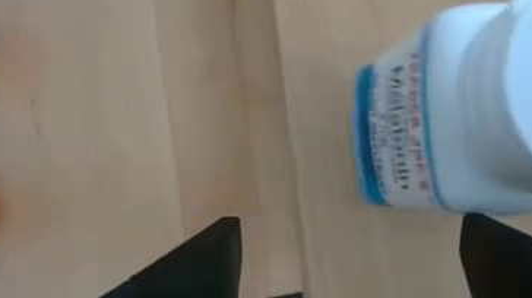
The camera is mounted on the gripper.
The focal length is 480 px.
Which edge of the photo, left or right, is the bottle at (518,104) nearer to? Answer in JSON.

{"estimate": "right"}

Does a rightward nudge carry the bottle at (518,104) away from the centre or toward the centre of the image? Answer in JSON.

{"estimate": "away from the centre"}

